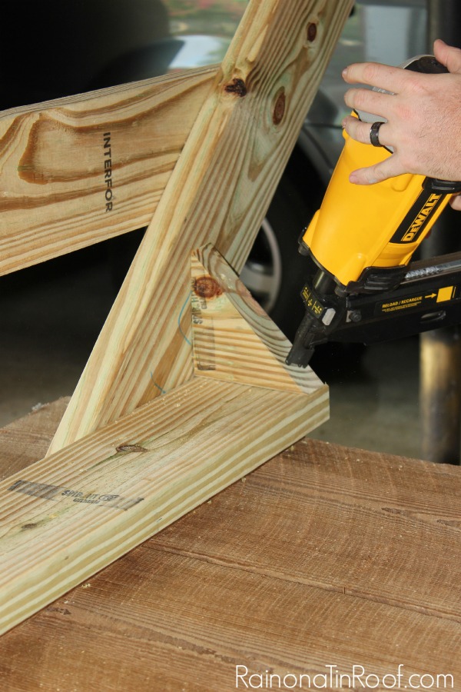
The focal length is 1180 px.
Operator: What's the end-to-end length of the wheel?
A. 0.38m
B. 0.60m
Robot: B
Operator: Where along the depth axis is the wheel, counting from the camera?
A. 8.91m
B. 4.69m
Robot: B
